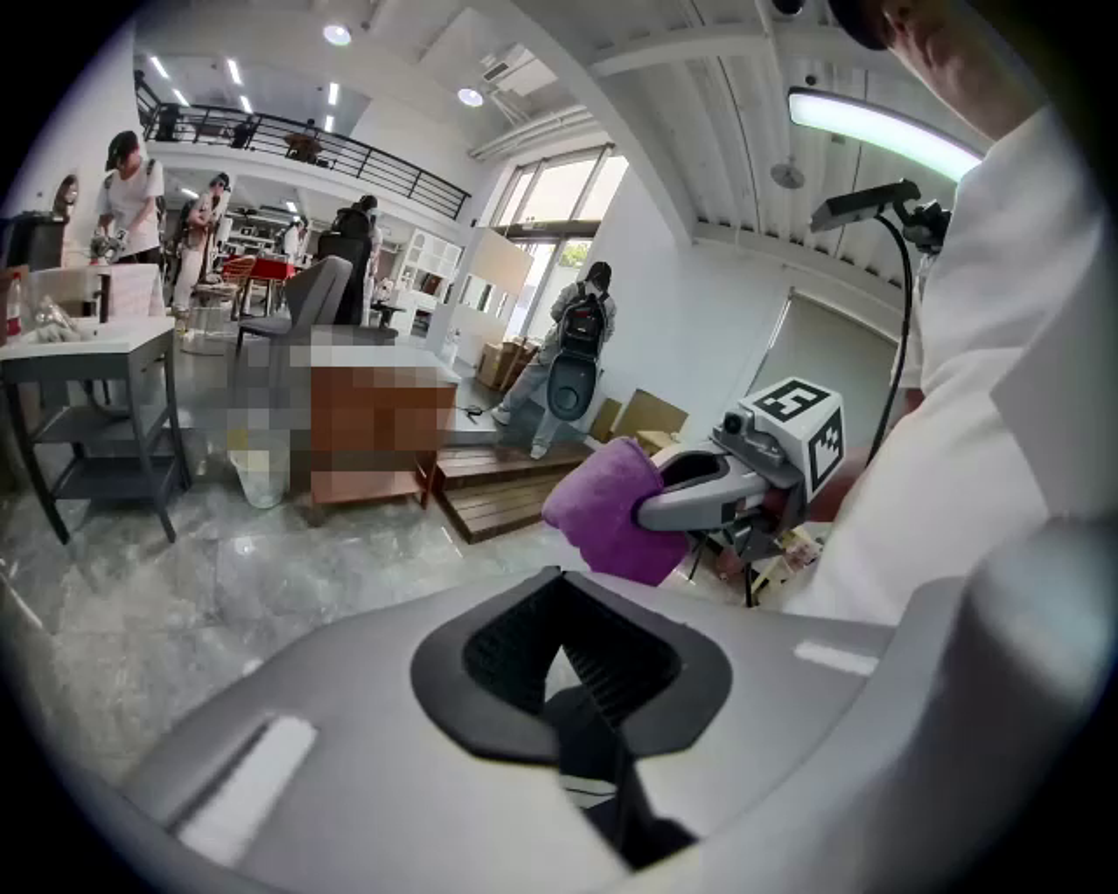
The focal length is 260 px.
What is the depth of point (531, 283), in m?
4.38
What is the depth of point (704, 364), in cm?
250.2
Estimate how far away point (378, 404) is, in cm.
98.5
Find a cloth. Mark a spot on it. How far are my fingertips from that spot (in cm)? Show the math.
Where the fingertips would meet: at (578, 564), depth ≈ 11.0 cm
Cloth: at (603, 507), depth ≈ 19.1 cm
Ahead = object depth − fingertip depth = 19.1 − 11.0 = 8.1 cm
Right of the fingertips ≈ 2.4 cm
Down from the fingertips ≈ -0.6 cm
Total distance = √(ahead² + right² + down²) = √(8.1² + 2.4² + (-0.6)²) = 8.5 cm
